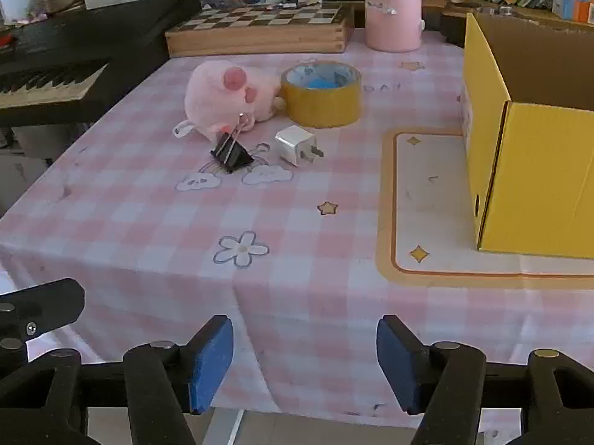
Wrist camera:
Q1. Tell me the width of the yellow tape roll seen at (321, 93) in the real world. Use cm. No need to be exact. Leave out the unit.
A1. 8

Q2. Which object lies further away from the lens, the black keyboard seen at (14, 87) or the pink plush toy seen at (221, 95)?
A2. black keyboard

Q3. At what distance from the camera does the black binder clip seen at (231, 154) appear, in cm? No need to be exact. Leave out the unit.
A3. 41

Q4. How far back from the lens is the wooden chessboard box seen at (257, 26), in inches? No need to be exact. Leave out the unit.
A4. 25

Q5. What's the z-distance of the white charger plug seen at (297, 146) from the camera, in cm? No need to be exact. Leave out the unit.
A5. 40

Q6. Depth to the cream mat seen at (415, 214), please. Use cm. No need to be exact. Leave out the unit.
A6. 35

